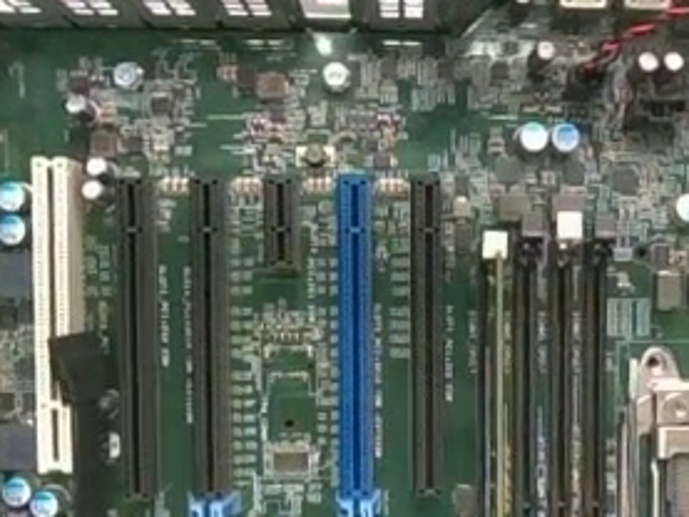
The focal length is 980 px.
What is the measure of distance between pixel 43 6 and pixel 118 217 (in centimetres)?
5.7

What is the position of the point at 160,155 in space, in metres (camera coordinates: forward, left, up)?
(0.290, 0.051, 0.029)

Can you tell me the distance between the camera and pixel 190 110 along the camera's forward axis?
290 mm

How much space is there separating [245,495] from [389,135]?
0.112 metres

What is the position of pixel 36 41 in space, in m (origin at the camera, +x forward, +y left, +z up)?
(0.293, 0.085, 0.060)

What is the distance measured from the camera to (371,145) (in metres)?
0.286

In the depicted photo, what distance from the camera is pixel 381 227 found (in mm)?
285

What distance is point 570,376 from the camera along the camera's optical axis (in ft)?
0.912

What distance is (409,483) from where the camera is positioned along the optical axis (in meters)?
0.282

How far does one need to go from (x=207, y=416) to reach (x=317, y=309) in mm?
43

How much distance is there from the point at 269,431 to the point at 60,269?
0.237 ft

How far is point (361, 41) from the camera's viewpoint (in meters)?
0.288

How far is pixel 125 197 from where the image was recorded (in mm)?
281

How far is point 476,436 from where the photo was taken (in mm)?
281

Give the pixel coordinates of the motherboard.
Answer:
(304, 398)
